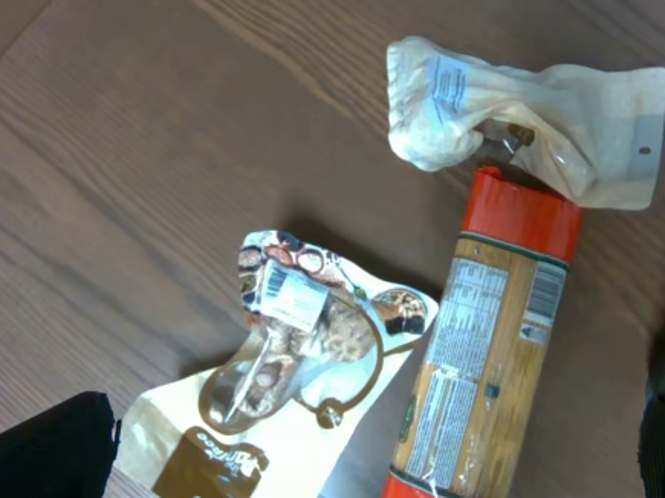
Input: From the point at column 635, row 494, how far is the point at column 337, row 42?
(1) 0.63 meters
(2) 0.43 meters
Output: 2
Input: What depth does the camera see the point at column 337, row 42 at?
(1) 0.22 meters
(2) 0.43 meters
(3) 0.11 meters
Output: 2
Input: Estimate how far from the lens the point at column 635, row 494 is.
(1) 0.22 meters
(2) 0.36 meters
(3) 0.08 meters
(4) 0.13 meters
Output: 2
Input: Range to the point at column 613, row 118?
(1) 1.71 meters
(2) 0.81 meters
(3) 0.38 meters
(4) 3.62 meters
Output: 3
Input: How far away does the point at column 509, row 5 sit from the point where this was shot?
(1) 0.78 meters
(2) 0.42 meters
(3) 0.23 meters
(4) 1.42 meters
Output: 2
Input: Need depth of the point at column 604, row 368 from the camera.
(1) 0.22 meters
(2) 0.38 meters
(3) 0.13 meters
Output: 2
